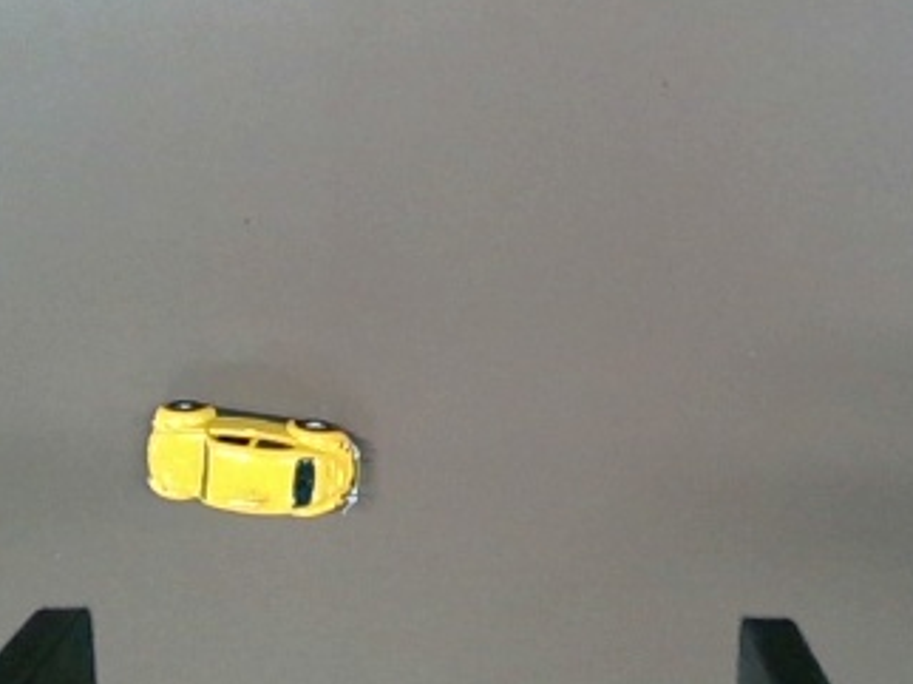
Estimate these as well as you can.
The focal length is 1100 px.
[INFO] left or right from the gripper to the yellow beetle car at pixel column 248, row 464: left
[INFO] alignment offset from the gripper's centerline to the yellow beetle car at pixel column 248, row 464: left by 11 cm, down by 9 cm
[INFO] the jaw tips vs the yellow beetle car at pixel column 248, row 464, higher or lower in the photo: lower
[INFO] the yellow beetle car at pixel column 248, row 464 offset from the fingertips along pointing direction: 36 cm
